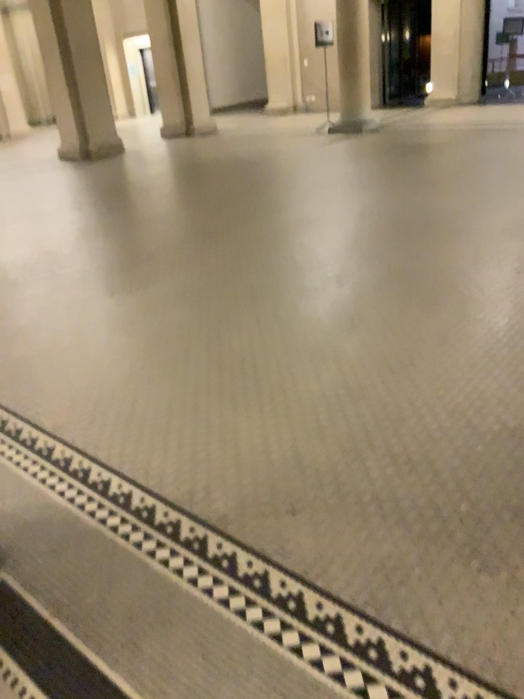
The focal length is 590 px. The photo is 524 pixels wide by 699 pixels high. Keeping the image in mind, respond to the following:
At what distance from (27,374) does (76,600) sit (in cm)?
164

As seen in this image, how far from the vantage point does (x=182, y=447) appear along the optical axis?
230 cm

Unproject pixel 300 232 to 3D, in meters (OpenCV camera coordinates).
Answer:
(0.33, -0.91, 4.84)

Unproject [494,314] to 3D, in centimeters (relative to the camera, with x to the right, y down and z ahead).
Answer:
(123, -15, 309)

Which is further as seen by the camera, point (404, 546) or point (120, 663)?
point (404, 546)

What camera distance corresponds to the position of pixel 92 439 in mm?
2404

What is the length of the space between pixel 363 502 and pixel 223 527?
18.1 inches

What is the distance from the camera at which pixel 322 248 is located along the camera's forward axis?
439 centimetres

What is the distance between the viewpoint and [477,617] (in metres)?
1.49

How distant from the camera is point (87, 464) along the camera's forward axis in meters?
2.25

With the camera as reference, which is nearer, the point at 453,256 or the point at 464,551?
the point at 464,551

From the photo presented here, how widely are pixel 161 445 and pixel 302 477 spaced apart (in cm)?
61

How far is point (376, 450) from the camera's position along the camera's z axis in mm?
2150

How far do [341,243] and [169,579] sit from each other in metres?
3.25

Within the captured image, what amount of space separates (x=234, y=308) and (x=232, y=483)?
63.7 inches

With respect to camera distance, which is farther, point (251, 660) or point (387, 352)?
point (387, 352)

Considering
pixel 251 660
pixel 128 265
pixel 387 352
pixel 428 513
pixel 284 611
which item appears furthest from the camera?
pixel 128 265

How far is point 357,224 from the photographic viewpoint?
16.0 ft

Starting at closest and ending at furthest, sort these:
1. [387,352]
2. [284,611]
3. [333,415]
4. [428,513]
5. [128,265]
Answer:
[284,611] → [428,513] → [333,415] → [387,352] → [128,265]

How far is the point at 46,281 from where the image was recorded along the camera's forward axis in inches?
173

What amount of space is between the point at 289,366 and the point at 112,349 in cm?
101

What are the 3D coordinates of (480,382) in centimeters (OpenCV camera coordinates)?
(94, 17, 250)

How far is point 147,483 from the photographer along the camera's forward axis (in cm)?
211
